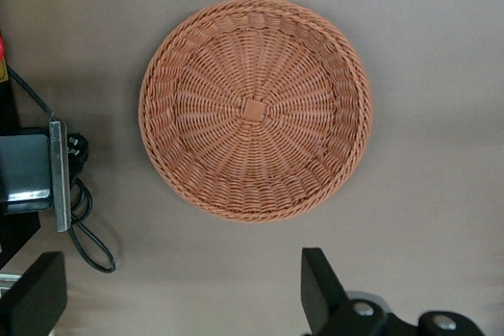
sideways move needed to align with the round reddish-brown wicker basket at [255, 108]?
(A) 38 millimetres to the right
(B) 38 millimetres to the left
(A)
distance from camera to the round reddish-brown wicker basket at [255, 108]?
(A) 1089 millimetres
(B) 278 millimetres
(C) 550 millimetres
(C)
